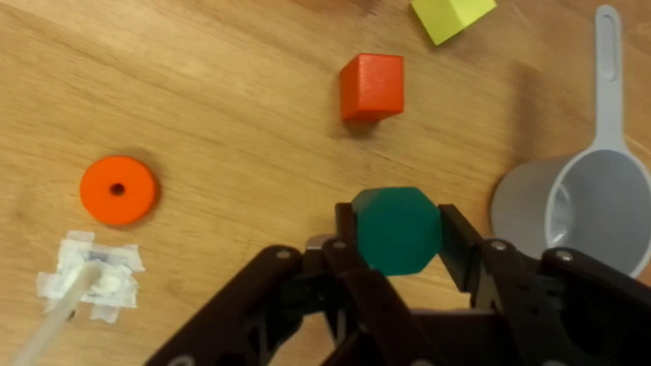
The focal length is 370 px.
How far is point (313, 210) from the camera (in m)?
0.234
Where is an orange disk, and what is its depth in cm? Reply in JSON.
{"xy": [118, 193], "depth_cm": 19.8}
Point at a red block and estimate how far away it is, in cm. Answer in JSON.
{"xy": [372, 77], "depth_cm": 20.7}
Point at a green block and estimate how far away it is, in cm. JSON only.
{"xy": [396, 212], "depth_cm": 15.6}
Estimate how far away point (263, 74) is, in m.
0.224
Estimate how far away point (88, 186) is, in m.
0.192
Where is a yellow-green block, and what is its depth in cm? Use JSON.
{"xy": [446, 16], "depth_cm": 23.4}
